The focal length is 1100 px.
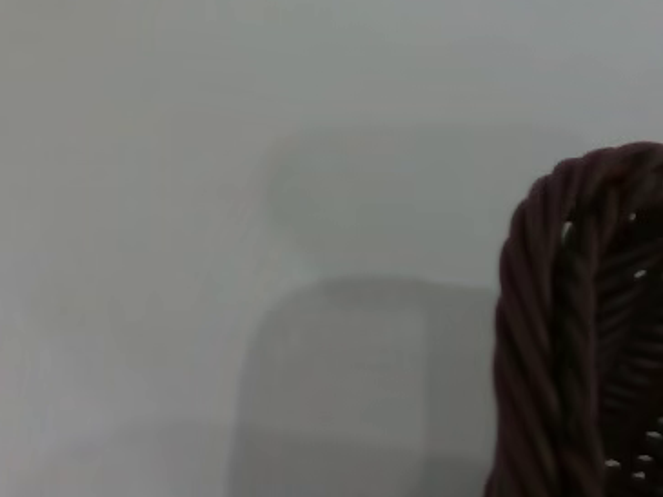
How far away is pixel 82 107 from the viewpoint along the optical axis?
341mm

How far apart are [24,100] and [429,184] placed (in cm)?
12.9

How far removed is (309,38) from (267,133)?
1.70 inches

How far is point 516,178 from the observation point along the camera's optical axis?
354 millimetres

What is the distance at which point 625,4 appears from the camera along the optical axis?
404mm

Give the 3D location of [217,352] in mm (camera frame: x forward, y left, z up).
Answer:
(306, 32, -29)

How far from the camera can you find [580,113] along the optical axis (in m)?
0.372

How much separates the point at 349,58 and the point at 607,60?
3.58 inches

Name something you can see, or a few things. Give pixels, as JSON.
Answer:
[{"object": "basket", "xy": [573, 389]}]

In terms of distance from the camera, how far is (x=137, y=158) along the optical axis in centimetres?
33.4

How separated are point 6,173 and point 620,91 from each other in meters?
0.204

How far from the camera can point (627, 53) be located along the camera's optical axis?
39.1 cm

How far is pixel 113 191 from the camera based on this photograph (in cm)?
32.7

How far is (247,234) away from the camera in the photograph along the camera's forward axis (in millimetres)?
327

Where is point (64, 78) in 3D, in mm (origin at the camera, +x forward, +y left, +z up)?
(346, 84, 54)
